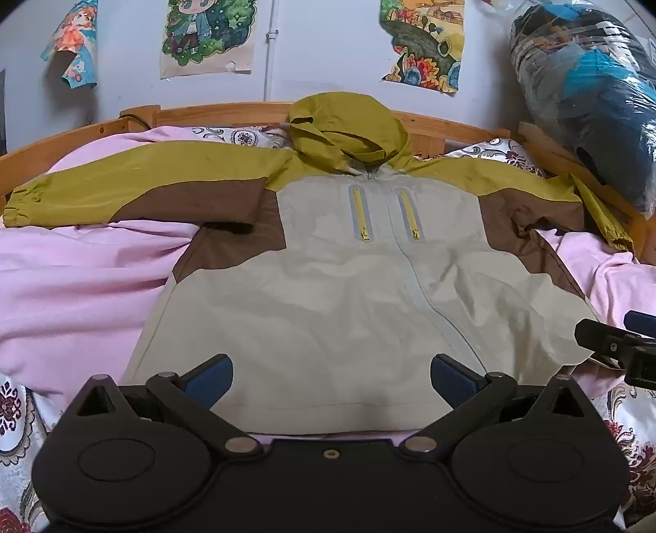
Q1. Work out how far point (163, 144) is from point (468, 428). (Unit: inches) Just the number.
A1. 21

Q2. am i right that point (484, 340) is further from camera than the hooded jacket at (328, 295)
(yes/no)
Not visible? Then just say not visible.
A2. No.

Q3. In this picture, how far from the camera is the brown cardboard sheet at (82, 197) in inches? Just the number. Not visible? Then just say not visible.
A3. not visible

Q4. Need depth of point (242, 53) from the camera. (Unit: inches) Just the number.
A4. 24

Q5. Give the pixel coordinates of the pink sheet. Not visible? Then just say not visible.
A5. (74, 287)

